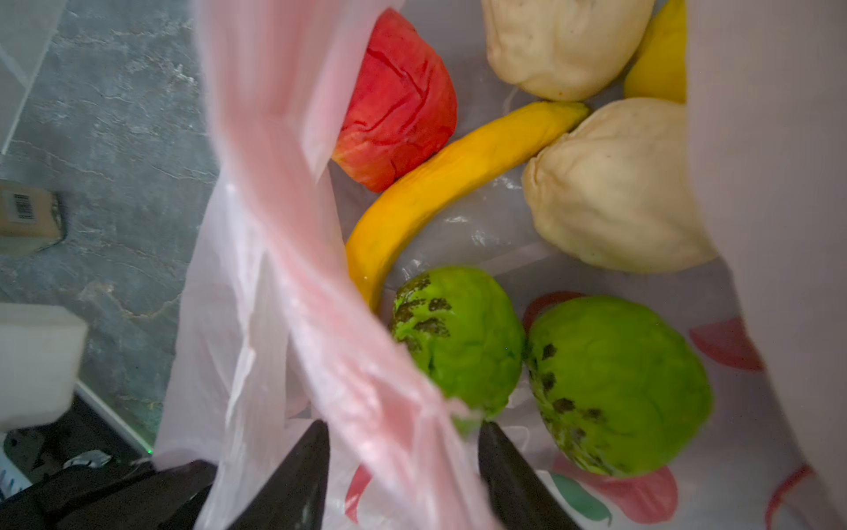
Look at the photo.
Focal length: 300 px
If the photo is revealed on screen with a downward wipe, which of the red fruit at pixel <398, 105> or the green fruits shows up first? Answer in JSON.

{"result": "the red fruit"}

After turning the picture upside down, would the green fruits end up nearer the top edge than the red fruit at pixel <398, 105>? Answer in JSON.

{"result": "yes"}

